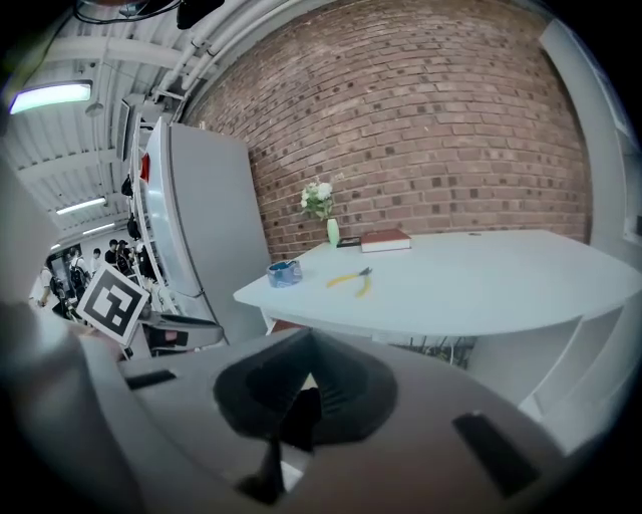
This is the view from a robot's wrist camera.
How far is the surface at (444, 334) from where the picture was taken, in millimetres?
approx. 139 millimetres
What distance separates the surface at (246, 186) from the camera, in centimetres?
approx. 80.4 centimetres
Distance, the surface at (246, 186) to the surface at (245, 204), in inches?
approx. 4.5 inches
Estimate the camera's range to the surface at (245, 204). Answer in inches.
approx. 31.5 inches
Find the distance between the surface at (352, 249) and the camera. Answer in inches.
approx. 23.0 inches
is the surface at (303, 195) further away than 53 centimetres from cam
yep
